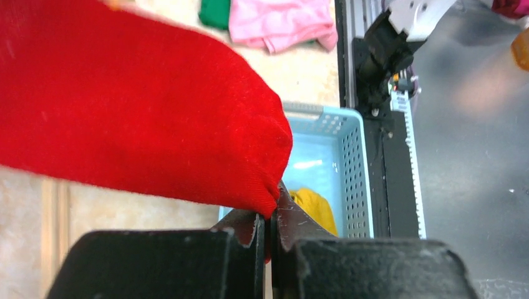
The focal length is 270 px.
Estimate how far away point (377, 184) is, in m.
0.478
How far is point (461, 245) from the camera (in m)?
0.461
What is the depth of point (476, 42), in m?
0.636
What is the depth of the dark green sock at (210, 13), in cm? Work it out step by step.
True size ≈ 5.9 cm
Edges: (200, 12), (229, 15)
Apparent size = sqrt((229 - 200)^2 + (15 - 12)^2) = 29 px
Distance = focal length * true size / apparent size = 270 * 5.9 / 29 = 54.9 cm
